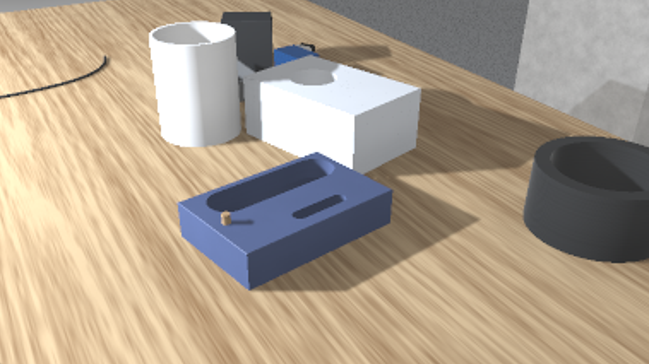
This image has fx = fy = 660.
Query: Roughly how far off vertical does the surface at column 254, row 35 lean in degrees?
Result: 0 deg
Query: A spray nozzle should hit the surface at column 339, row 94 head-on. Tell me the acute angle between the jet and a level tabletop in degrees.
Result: 90 deg
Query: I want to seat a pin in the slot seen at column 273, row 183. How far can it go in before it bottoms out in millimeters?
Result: 16 millimetres
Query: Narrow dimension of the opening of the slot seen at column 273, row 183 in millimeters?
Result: 31 millimetres
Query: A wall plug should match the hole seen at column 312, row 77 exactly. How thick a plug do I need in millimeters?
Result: 43 millimetres
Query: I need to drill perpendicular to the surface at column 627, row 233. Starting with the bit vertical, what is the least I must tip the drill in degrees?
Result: 90 deg
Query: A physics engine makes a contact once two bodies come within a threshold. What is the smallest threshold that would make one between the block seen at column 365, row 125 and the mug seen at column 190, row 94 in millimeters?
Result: 6 millimetres
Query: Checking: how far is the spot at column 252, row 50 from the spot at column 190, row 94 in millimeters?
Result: 200 millimetres
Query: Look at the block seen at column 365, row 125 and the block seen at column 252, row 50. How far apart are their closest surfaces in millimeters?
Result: 113 millimetres
